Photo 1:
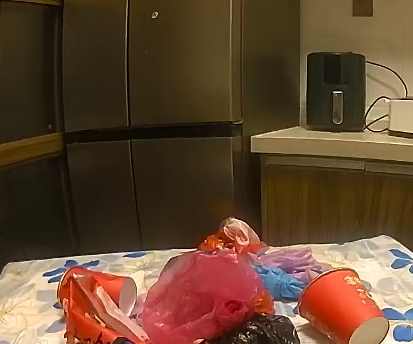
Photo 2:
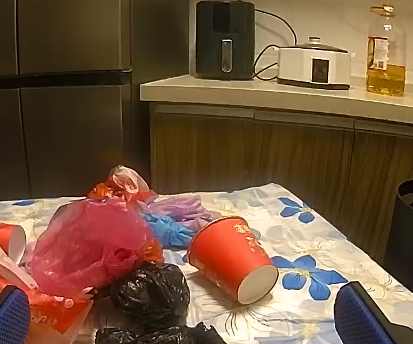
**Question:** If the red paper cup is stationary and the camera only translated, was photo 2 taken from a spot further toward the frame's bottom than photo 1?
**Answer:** yes

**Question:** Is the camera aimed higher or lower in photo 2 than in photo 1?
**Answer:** lower

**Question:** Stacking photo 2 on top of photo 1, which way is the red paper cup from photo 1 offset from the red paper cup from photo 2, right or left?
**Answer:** right

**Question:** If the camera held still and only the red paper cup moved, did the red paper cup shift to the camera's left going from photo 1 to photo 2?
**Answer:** yes

